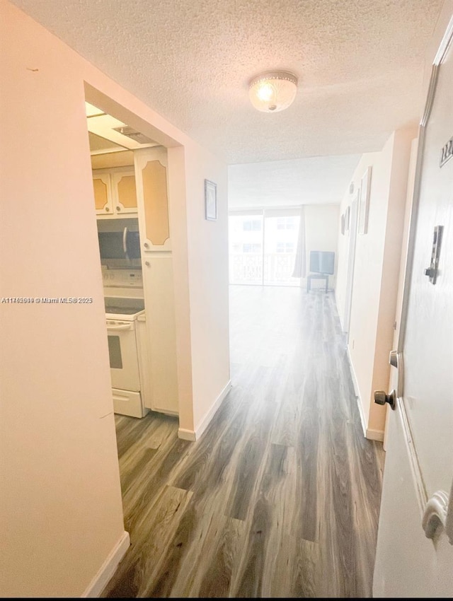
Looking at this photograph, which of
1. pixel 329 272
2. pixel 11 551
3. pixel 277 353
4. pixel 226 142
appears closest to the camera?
pixel 11 551

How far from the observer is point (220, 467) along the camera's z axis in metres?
1.88

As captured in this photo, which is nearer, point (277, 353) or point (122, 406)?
point (122, 406)

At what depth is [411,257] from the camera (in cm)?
93

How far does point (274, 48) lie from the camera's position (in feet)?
3.23

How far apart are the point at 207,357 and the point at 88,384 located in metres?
1.28

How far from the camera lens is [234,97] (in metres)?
1.31

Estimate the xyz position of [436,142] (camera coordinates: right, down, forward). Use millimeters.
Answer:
(528, -398, 708)

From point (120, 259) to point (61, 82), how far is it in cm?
165

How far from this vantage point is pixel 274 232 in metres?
8.57

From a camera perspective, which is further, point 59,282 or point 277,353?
point 277,353

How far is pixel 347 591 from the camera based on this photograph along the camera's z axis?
1.13m

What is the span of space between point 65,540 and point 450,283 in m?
1.44

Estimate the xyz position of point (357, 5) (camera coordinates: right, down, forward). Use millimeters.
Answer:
(375, -844, 804)

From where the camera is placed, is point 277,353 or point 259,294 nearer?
point 277,353

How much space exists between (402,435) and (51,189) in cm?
137

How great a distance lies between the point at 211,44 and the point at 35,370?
48.8 inches

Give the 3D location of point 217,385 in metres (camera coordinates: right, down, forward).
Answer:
(-0.08, 0.79, 2.59)

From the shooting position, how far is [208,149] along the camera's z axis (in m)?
2.09

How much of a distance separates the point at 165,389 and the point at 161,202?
1.49 m

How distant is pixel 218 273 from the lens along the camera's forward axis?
2.46 m

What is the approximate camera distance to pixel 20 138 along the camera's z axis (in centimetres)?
82

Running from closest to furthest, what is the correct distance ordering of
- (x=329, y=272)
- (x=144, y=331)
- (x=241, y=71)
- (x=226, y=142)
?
(x=241, y=71)
(x=226, y=142)
(x=144, y=331)
(x=329, y=272)
